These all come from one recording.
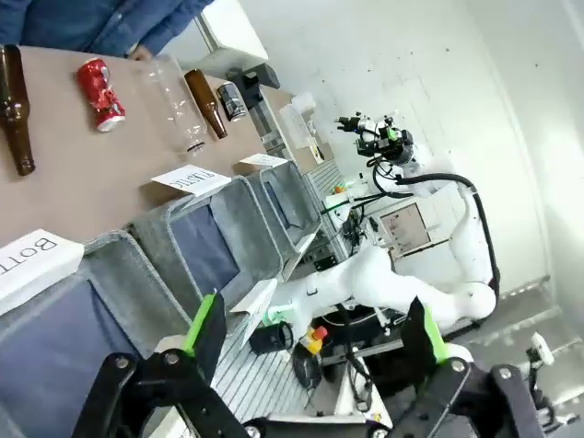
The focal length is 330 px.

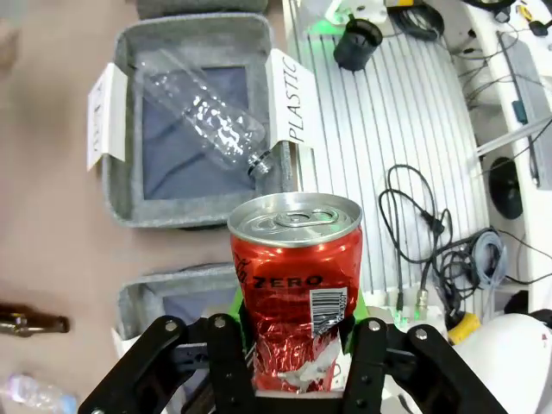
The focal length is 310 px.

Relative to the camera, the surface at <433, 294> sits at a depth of 17.2 inches.
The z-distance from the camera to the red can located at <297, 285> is 4.1 inches.
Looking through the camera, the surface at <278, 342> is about 4.5 inches away.
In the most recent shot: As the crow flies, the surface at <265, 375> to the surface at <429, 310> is 16.2 inches.
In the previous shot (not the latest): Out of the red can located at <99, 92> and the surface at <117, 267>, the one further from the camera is the red can located at <99, 92>.
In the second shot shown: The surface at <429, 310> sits 17.0 inches from the camera.
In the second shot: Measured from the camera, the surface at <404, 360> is 3.7 inches away.
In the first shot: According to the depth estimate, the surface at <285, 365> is 37.6 inches from the camera.
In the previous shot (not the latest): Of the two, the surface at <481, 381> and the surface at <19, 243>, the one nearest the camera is the surface at <481, 381>.
